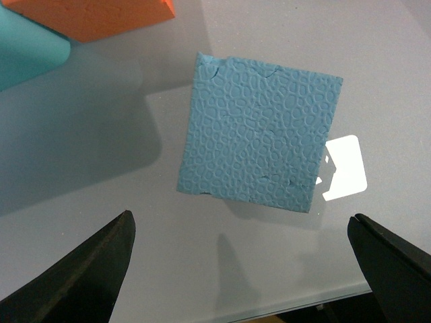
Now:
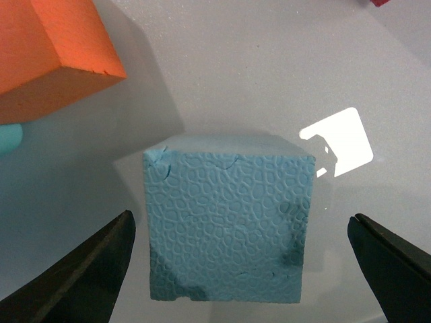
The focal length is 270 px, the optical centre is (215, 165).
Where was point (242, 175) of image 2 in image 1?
[279, 85]
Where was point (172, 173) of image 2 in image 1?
[219, 74]
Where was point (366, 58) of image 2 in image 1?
[391, 35]
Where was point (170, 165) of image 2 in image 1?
[219, 67]
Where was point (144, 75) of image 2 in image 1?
[190, 17]
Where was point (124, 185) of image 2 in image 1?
[152, 118]
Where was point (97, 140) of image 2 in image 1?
[136, 71]
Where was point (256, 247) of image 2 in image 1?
[279, 153]
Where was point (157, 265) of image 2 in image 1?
[189, 157]
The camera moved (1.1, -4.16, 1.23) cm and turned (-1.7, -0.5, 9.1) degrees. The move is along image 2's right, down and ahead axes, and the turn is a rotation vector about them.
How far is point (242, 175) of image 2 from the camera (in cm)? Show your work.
Match in image 1: (279, 85)
Lens distortion: small
Corrected for the turn = (279, 85) rotated by (1.7, 0.5, -9.1) degrees = (268, 67)
Disparity in y = 67 - 175 = -108 px
Pixels from centre = 67 - 165 = -98 px
Depth = (focal length × move down - pixels from centre × move ahead) / disparity = (270 × (-4.16) - (-98) × 1.23) / (-108) = (-1123.2 - (-120.54)) / (-108) = -1002.66 / (-108) = 9.3 cm
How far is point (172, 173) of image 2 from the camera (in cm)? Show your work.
Match in image 1: (219, 74)
Lens distortion: small
Corrected for the turn = (219, 74) rotated by (1.7, 0.5, -9.1) degrees = (206, 65)
Disparity in y = 65 - 173 = -108 px
Pixels from centre = 65 - 165 = -100 px
Depth = (focal length × move down - pixels from centre × move ahead) / disparity = (270 × (-4.16) - (-100) × 1.23) / (-108) = (-1123.2 - (-123)) / (-108) = -1000.2 / (-108) = 9.3 cm
